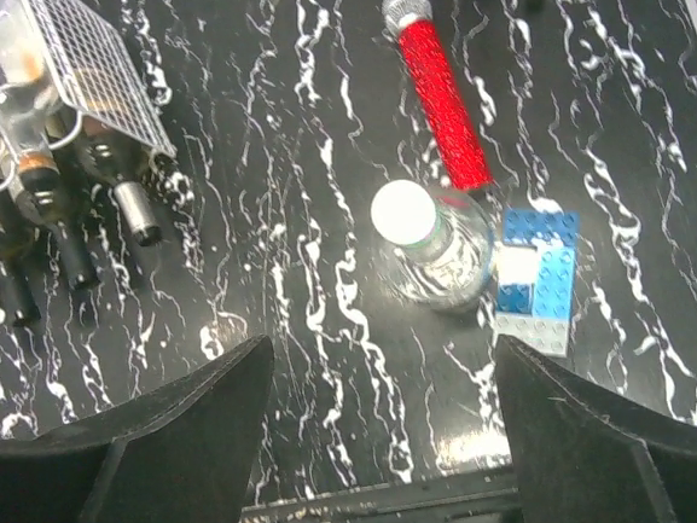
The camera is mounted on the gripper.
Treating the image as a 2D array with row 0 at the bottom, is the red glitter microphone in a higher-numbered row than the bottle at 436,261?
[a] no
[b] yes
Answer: b
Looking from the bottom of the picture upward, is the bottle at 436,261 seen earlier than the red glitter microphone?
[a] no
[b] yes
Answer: b
